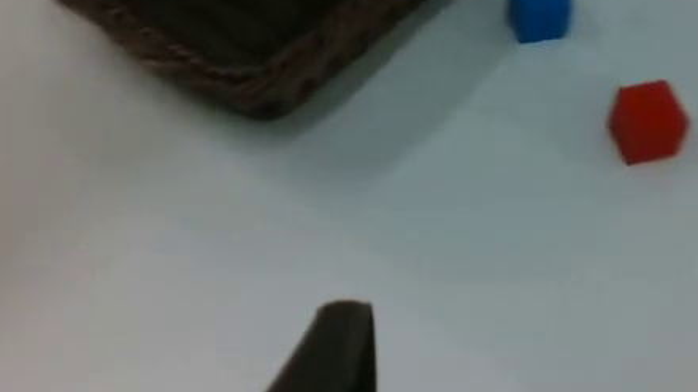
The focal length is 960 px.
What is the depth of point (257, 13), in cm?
55.0
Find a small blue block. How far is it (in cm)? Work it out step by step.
Pixel: (540, 7)
Opposite edges: (508, 6), (571, 6)
Span in pixels = 571 - 508 = 63 px
Physical span: about 3.6 cm
Distance = focal length * physical span / span in pixels = 960 * 3.6 / 63 = 54.9 cm
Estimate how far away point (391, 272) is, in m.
0.450
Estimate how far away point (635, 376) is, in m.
0.416
